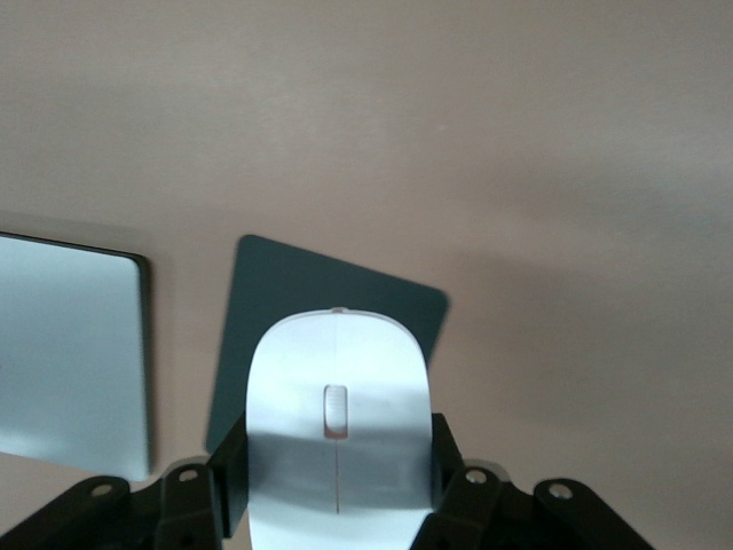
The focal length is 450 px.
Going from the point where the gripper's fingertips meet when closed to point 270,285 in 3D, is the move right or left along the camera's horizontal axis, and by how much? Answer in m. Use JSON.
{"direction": "left", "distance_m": 0.065}

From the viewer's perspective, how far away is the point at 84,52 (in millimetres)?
310

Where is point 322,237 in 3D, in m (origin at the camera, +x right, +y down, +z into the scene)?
(-0.035, -0.031, 0.323)

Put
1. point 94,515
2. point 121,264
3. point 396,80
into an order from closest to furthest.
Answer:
point 94,515 → point 396,80 → point 121,264

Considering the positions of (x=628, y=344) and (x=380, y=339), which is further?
(x=628, y=344)

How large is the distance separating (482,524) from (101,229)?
1.177ft

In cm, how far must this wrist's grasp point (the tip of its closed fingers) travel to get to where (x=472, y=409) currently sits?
20.6

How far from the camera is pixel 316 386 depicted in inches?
5.24

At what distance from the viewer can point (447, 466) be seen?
0.12 metres

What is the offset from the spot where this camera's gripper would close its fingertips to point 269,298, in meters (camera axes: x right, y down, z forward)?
(-0.067, -0.048, 0.178)

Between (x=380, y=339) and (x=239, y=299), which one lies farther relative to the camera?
(x=239, y=299)

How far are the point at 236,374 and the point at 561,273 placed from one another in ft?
0.86

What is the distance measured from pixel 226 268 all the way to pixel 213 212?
0.142ft

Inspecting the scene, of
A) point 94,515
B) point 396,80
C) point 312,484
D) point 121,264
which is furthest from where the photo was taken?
point 121,264

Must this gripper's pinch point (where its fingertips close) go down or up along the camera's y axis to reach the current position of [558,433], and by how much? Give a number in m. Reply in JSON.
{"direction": "down", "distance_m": 0.056}

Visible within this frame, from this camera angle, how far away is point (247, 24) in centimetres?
29.0

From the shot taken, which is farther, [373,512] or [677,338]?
[677,338]

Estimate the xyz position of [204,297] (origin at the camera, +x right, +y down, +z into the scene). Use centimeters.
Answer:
(-13.1, 1.4, 35.0)

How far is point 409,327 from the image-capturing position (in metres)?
0.33

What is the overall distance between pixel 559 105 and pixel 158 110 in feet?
0.90

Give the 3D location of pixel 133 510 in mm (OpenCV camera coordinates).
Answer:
(-57, 56, 106)

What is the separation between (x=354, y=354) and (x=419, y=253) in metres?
0.19

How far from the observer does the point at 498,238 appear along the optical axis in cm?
30.6

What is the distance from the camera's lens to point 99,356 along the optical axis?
0.37 m

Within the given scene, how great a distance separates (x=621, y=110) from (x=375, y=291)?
19.8 centimetres

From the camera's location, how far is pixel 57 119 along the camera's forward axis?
326 mm

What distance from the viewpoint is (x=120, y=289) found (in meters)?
0.35
